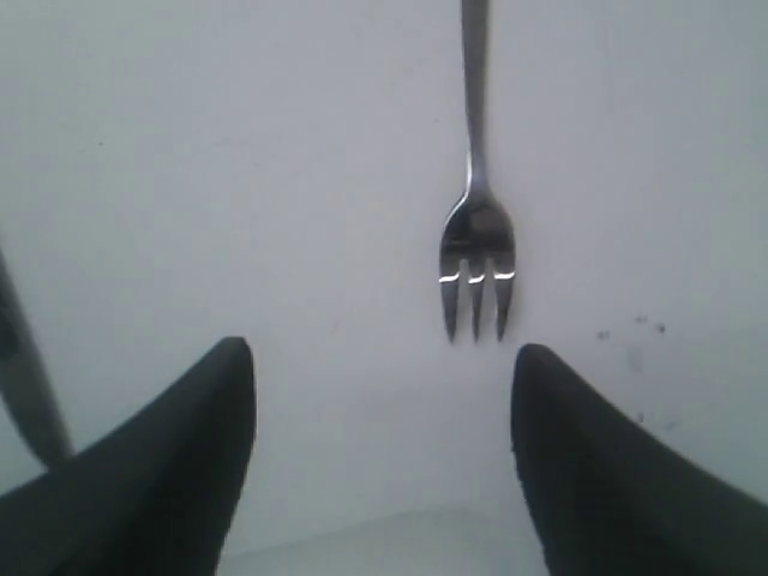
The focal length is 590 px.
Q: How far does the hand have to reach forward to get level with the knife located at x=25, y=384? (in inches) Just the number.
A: 3.5
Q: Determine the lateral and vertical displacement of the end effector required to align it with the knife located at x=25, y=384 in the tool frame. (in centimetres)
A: left by 12.8, then down by 4.6
